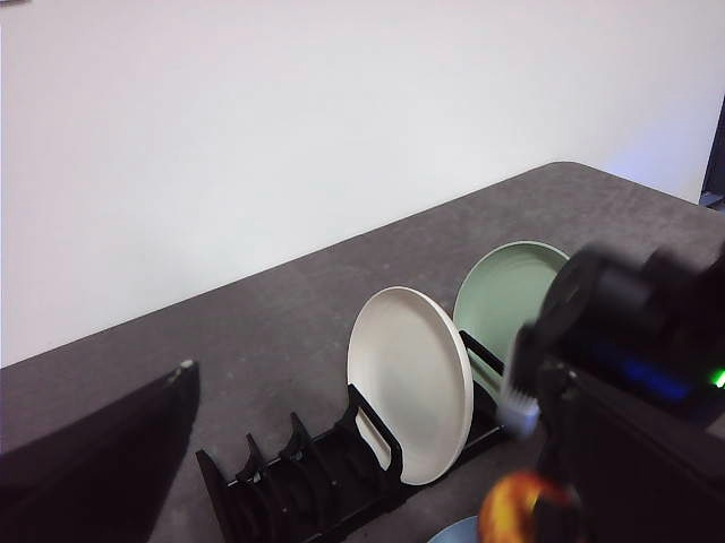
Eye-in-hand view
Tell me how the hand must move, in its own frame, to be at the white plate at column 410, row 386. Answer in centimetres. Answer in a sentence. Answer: Move 4.3 cm right, 23.8 cm down and 36.1 cm forward.
